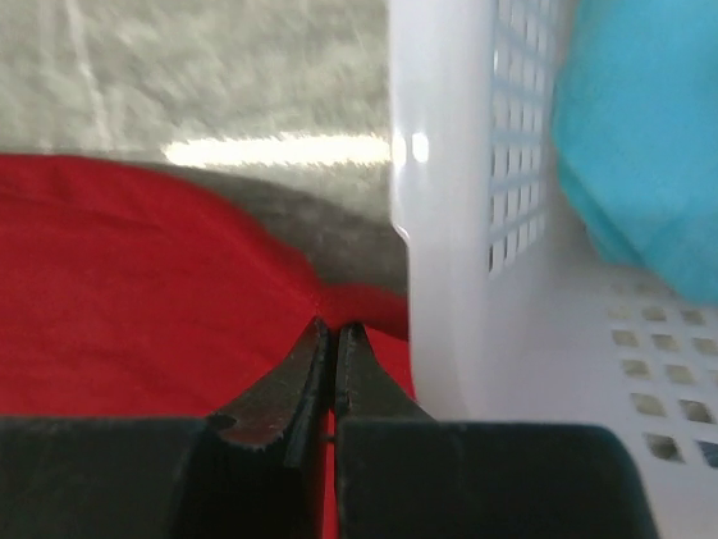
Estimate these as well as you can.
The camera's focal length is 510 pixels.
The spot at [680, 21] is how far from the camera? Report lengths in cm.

12.4 centimetres

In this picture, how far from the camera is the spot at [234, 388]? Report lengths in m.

0.237 metres

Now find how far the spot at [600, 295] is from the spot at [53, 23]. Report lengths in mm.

256 millimetres

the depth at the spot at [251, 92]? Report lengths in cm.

20.7 centimetres

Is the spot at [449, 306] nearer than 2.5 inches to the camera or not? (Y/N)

N

